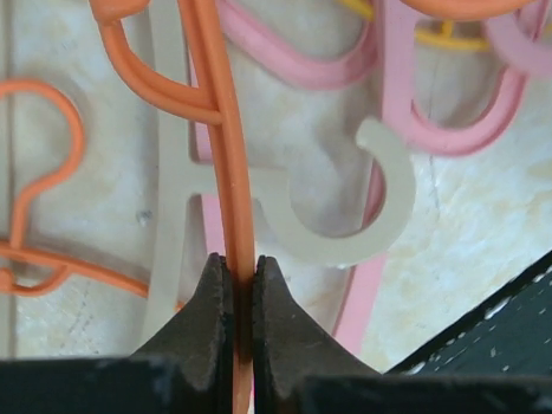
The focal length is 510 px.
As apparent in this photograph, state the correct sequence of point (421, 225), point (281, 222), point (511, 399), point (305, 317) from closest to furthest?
point (511, 399) → point (305, 317) → point (281, 222) → point (421, 225)

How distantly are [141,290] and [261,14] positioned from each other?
16.5 centimetres

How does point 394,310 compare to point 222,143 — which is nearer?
point 222,143

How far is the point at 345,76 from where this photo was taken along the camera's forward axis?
0.283 meters

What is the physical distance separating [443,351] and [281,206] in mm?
147

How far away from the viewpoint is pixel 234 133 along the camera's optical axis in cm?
11.3

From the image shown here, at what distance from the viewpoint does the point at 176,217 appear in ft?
0.852

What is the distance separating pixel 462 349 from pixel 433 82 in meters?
0.162

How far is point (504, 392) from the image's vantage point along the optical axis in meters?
0.034

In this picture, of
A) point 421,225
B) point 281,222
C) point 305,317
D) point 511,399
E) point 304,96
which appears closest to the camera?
point 511,399

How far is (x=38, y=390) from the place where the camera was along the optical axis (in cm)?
3.2

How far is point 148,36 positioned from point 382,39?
0.122 m

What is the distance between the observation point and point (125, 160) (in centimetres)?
27.7

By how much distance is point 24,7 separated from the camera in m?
0.258

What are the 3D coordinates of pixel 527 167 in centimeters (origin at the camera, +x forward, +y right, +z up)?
(31.0, 14.9, 2.4)

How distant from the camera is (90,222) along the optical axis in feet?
0.914

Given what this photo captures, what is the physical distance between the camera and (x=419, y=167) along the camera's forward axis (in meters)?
0.301

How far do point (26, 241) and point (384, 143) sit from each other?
0.655 feet

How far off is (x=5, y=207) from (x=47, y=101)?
0.063 metres

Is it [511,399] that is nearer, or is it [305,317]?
[511,399]

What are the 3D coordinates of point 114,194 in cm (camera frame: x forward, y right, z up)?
(27.8, -9.0, 0.7)

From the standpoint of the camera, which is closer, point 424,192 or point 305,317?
point 305,317

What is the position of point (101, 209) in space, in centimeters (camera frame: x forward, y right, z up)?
(27.9, -9.7, -0.2)
